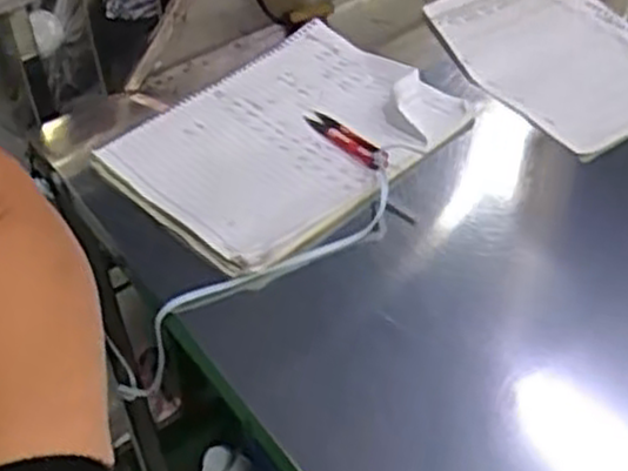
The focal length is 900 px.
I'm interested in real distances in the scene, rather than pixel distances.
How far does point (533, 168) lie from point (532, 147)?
33 mm

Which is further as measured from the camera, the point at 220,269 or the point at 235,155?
the point at 235,155

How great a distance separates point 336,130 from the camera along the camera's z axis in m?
0.809

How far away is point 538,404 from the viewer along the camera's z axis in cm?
192.2

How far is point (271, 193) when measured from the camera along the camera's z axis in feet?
2.497

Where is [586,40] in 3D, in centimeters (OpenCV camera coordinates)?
(26.7, -19.2, 89.9)

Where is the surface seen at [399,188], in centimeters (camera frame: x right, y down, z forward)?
(7.2, -4.0, 76.4)

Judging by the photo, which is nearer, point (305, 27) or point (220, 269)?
point (220, 269)

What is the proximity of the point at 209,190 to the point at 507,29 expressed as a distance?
361 mm

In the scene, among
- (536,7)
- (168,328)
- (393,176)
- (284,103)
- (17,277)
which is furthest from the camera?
(536,7)

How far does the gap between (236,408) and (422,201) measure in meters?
0.250

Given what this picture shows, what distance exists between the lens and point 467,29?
911mm

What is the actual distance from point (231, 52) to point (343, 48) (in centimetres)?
12.2

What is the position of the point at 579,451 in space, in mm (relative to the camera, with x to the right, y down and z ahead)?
(558, 455, 1900)

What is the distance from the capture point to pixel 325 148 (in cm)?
80.1

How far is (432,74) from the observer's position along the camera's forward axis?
0.890m

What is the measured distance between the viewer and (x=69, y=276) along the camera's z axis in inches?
14.28

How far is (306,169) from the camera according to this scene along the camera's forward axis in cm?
78.7

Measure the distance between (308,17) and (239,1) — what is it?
0.232 feet

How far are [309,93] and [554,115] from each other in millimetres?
222

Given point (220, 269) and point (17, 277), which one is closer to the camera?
point (17, 277)

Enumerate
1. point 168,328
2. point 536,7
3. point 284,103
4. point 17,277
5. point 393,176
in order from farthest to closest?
point 536,7 > point 284,103 > point 393,176 > point 168,328 > point 17,277

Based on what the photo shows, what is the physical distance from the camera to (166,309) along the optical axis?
691 mm
